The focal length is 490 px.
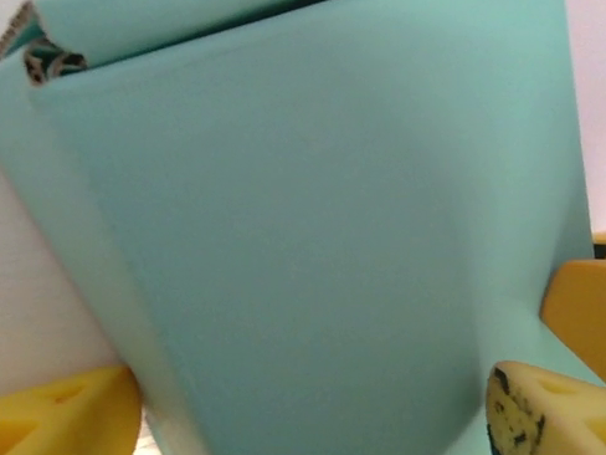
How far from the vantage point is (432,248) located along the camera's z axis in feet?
0.305

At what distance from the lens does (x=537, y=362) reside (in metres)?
0.125

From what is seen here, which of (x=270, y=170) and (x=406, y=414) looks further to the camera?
(x=406, y=414)

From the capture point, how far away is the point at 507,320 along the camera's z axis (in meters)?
0.114

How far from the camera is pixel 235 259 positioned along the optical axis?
69 millimetres

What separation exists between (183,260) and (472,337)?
69 millimetres

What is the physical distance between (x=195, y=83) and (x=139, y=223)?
0.019 meters

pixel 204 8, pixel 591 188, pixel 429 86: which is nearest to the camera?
pixel 204 8

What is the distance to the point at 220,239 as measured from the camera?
0.067 metres

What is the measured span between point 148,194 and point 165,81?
1.4 centimetres

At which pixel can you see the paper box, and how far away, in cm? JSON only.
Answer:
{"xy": [311, 233], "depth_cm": 7.6}

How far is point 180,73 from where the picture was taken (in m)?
0.061

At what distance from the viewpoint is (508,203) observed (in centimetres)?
10.9

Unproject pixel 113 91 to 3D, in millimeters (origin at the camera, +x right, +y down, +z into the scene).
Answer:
(-22, -16, 57)

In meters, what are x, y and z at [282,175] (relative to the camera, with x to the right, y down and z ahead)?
(-0.003, -0.008, 0.071)

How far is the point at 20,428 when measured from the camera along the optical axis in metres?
0.073

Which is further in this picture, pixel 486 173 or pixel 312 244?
pixel 486 173

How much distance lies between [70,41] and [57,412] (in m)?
0.053
